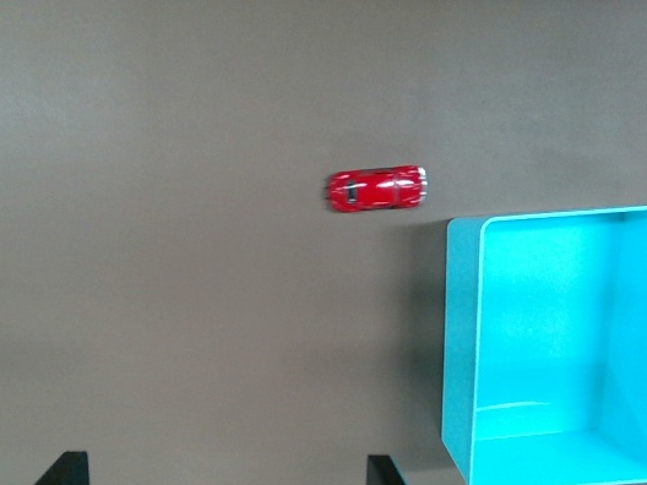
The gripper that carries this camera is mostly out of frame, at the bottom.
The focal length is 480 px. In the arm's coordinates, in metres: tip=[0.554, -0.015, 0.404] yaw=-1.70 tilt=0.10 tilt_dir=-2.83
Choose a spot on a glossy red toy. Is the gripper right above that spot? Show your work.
Glossy red toy: pixel (398, 186)
Where the gripper would land: (236, 271)
Gap right in the picture ~ 0.186 m
Gap up in the picture ~ 0.096 m
Picture right, in the arm's axes = (cos(yaw), sin(yaw)) = (cos(-1.70), sin(-1.70)) = (-0.129, -0.992)
Picture up, in the arm's axes = (-sin(yaw), cos(yaw)) = (0.992, -0.129)
Move = gap right * picture right + gap up * picture up = 0.186 * (-0.129, -0.992) + 0.096 * (0.992, -0.129) = (0.071, -0.197) m
New position = tip + move = (0.554, -0.015) + (0.071, -0.197) = (0.625, -0.212) m
Distance to move = sqrt(0.071**2 + (-0.197)**2) = 0.209 m
Lined up (within 0.02 m)? 0.209 >= 0.02, so no
